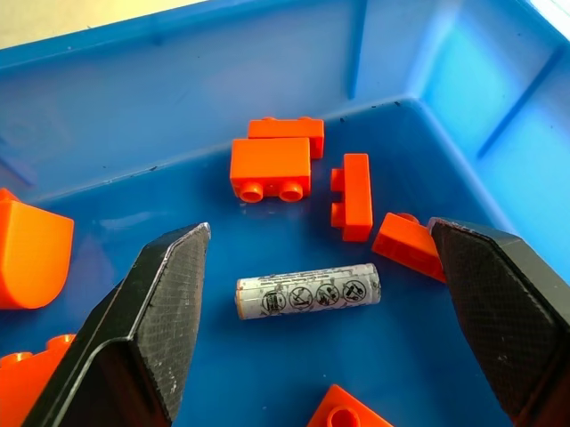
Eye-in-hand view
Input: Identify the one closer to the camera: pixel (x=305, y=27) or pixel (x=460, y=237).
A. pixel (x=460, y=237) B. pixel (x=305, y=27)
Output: A
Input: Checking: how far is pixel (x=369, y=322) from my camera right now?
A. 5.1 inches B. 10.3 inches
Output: A
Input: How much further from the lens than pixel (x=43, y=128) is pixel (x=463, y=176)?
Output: 0.9 inches
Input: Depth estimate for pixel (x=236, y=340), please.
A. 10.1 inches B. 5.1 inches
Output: B
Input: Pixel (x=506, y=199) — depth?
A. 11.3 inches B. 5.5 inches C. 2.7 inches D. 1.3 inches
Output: B
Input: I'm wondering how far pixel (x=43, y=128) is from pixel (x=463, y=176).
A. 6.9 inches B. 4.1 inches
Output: A
